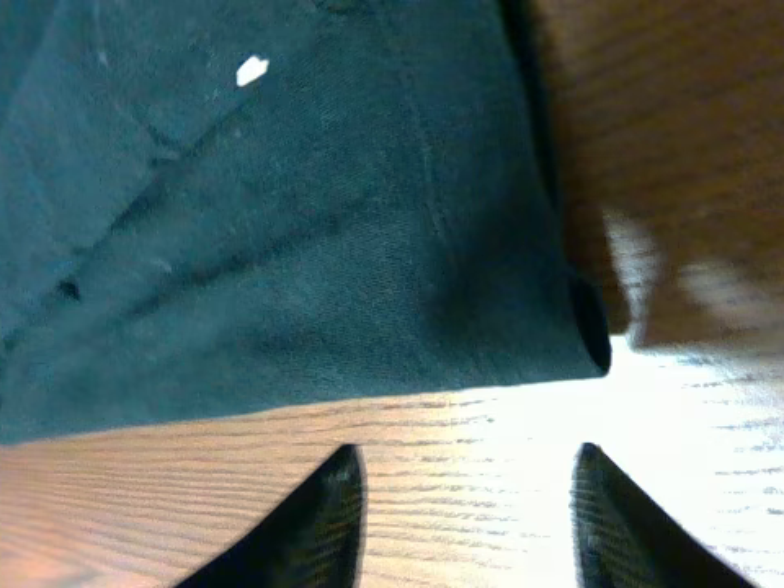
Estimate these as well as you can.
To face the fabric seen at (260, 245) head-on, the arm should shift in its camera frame up.
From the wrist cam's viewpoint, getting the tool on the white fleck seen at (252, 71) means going up.
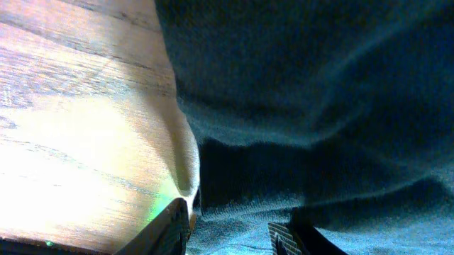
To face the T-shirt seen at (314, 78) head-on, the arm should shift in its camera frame up.
